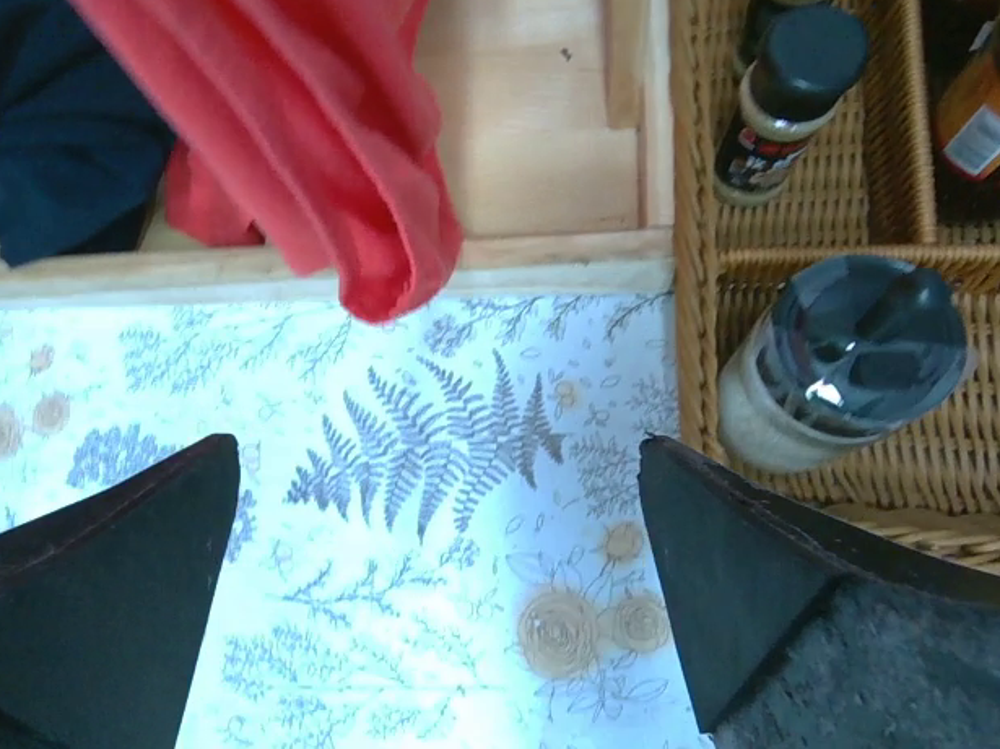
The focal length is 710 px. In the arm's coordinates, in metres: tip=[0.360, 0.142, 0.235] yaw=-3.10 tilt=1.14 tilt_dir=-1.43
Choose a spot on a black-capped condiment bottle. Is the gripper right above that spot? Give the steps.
Black-capped condiment bottle: pixel (805, 70)
Where the gripper would land: (536, 507)
Offset right in the picture ≈ 0.119 m
Offset up in the picture ≈ 0.156 m
Picture right, in the arm's axes = (cos(yaw), sin(yaw)) = (cos(-3.10), sin(-3.10)) = (-0.999, -0.042)
Picture up, in the arm's axes = (-sin(yaw), cos(yaw)) = (0.042, -0.999)
Move = offset right × picture right + offset up × picture up = 0.119 × (-0.999, -0.042) + 0.156 × (0.042, -0.999) = (-0.112, -0.161) m
Target = tip + move = (0.360, 0.142) + (-0.112, -0.161) = (0.248, -0.019) m
Length of the move = √((-0.112)² + (-0.161)²) = 0.196 m
Lined up (within 0.02 m)? 0.196 ≥ 0.02, so no
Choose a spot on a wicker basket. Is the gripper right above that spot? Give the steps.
Wicker basket: pixel (987, 488)
Where the gripper would land: (536, 507)
Offset right in the picture ≈ 0.206 m
Offset up in the picture ≈ 0.005 m
Picture right, in the arm's axes = (cos(yaw), sin(yaw)) = (cos(-3.10), sin(-3.10)) = (-0.999, -0.042)
Picture up, in the arm's axes = (-sin(yaw), cos(yaw)) = (0.042, -0.999)
Move = offset right × picture right + offset up × picture up = 0.206 × (-0.999, -0.042) + 0.005 × (0.042, -0.999) = (-0.206, -0.014) m
Target = tip + move = (0.360, 0.142) + (-0.206, -0.014) = (0.154, 0.128) m
Length of the move = √((-0.206)² + (-0.014)²) = 0.206 m
Lined up (within 0.02 m)? 0.206 ≥ 0.02, so no
